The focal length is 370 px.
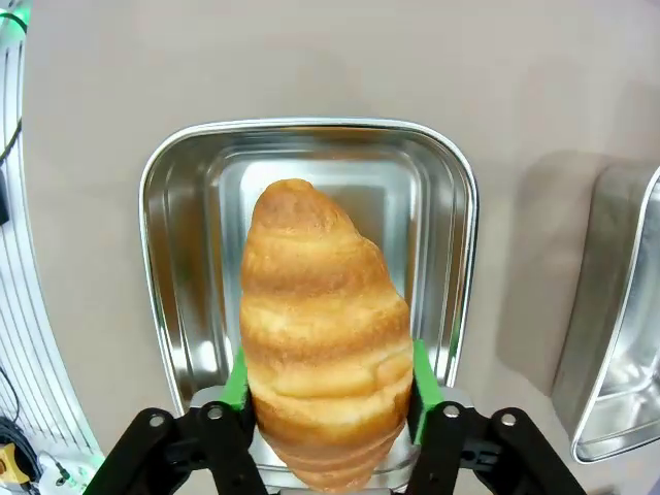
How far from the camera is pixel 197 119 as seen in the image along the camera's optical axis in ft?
0.581

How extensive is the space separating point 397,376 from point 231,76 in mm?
158

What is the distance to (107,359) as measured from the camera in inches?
8.82

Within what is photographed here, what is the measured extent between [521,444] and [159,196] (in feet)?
0.491

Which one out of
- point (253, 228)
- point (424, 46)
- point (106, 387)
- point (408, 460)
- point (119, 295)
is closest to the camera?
point (253, 228)

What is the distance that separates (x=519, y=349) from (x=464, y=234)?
11.9 centimetres

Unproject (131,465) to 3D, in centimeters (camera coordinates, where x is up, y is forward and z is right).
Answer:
(-5.4, 7.5, -5.1)

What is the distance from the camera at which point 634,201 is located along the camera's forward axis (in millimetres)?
129

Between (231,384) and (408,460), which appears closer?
(231,384)

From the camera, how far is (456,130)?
0.172 m

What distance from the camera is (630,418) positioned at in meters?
0.188

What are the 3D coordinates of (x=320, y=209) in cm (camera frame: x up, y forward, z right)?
(1.3, 10.7, -0.3)

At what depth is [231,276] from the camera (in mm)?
196

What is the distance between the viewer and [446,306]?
0.505 ft

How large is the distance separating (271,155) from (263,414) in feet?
0.391

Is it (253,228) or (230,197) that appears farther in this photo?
(230,197)

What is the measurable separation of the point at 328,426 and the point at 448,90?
158mm

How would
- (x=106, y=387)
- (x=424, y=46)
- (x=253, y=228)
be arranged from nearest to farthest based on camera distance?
(x=253, y=228)
(x=424, y=46)
(x=106, y=387)

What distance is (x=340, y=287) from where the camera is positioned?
104 mm

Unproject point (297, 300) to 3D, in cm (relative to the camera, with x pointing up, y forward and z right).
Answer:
(-1.3, 10.4, -0.9)

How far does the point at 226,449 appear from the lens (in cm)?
8.4

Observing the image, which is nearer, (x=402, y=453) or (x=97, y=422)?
(x=402, y=453)

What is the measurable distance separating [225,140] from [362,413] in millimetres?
117
